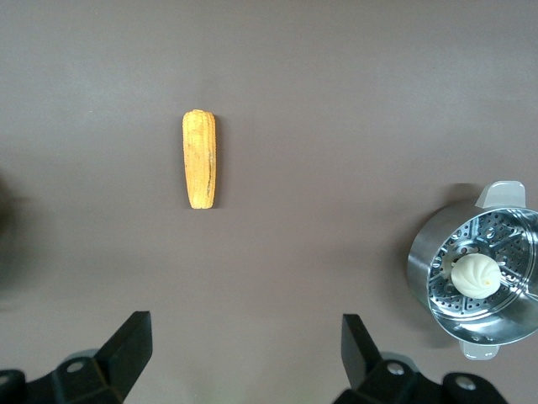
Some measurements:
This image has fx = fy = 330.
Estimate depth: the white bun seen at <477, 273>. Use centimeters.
About 53.6 centimeters from the camera.
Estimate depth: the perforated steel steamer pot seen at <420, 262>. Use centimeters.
About 52.8 centimeters from the camera.
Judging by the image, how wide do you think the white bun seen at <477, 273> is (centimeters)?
About 7.6 centimeters, judging by the image.
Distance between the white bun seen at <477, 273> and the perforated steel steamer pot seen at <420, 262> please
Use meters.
Just about 0.101 meters.
